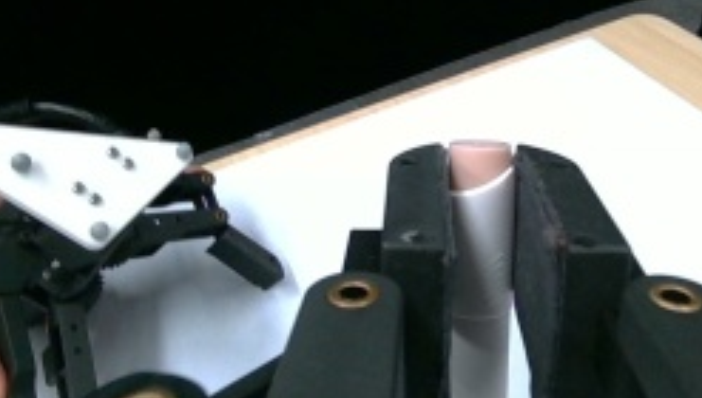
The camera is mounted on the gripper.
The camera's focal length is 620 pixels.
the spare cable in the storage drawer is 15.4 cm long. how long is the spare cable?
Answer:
15.4 cm
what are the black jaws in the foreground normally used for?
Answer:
gripping and holding things
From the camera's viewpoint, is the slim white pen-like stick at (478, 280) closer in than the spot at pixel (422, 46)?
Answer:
yes
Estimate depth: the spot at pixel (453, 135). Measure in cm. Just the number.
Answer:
41.8
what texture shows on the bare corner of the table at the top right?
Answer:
light wood grain
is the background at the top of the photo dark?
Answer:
yes, it's black
